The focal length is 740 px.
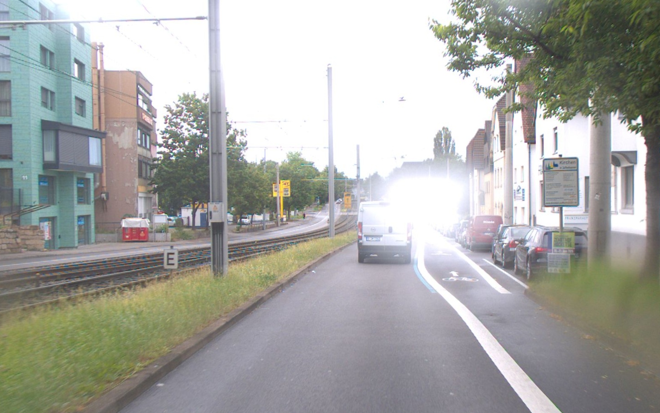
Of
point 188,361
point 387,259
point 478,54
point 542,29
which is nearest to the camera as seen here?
point 188,361

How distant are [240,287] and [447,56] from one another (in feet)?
19.2

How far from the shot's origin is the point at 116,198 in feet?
249

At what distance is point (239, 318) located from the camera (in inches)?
432

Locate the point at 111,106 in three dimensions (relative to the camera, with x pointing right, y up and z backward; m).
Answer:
(-21.89, 9.54, -75.90)

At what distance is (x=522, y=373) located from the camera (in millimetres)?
7552

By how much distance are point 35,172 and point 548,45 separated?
160 ft

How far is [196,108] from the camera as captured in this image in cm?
8050

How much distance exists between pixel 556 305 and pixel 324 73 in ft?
113

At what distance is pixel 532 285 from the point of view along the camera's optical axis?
16.1m

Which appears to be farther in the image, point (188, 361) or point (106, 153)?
point (106, 153)

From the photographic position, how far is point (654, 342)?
826 cm

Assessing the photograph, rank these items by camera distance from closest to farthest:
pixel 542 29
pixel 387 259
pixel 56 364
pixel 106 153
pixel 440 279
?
pixel 56 364
pixel 542 29
pixel 440 279
pixel 387 259
pixel 106 153

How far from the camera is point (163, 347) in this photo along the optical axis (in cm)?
791

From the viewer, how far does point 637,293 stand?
1288cm

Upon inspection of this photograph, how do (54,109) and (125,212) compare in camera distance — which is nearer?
(54,109)

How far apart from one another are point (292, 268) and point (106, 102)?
59.2 m

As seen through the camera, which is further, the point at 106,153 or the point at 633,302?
the point at 106,153

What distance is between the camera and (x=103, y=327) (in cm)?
856

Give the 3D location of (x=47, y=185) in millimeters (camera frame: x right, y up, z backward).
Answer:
(-21083, 1464, -56931)

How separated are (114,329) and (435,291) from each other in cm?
969

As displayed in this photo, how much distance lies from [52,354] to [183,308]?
380 centimetres

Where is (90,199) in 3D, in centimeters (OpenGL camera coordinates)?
(-2038, 54, -6463)
